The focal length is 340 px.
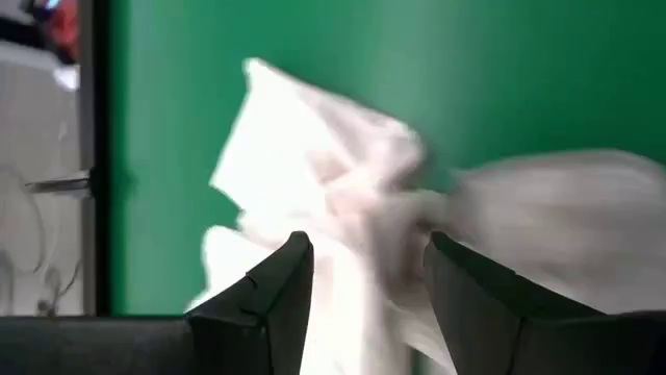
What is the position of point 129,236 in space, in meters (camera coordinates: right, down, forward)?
(-0.208, 0.046, 0.337)

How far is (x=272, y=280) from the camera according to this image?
7.1 cm

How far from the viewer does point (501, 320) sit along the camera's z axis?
6.3 cm

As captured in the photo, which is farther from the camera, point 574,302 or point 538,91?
point 538,91

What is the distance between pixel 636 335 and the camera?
38mm

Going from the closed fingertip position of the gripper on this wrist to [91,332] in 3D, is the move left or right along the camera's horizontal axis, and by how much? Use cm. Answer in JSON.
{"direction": "left", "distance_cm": 3.6}

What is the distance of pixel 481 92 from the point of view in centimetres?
21.7

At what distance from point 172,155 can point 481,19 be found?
0.895 feet

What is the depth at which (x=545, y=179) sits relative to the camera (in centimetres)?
18.1

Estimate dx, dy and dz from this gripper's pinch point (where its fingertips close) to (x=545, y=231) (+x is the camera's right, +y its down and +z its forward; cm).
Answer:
(10.1, 0.3, 6.8)

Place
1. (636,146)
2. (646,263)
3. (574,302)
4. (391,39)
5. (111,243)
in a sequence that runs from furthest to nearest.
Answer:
1. (111,243)
2. (391,39)
3. (636,146)
4. (646,263)
5. (574,302)

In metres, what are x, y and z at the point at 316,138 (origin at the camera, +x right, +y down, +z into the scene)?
(-0.013, -0.036, 0.232)

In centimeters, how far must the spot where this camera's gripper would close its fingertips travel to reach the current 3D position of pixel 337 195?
11.8

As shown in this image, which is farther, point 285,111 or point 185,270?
point 185,270

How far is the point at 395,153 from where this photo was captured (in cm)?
21.8

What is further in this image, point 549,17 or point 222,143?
point 222,143

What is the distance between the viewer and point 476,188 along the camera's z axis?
199mm

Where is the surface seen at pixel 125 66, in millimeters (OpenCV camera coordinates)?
(-200, -118, 316)

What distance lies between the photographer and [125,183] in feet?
1.087

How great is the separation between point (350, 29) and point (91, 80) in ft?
0.821

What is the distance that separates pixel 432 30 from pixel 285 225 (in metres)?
0.167

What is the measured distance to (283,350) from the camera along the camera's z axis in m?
0.069

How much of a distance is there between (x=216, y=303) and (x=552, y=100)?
222mm

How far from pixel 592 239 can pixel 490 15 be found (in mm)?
145

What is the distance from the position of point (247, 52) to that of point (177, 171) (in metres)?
0.125

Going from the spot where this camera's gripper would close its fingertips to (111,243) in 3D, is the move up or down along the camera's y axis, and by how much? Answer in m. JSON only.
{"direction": "down", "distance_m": 0.035}

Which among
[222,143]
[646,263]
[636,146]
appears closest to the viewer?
[646,263]
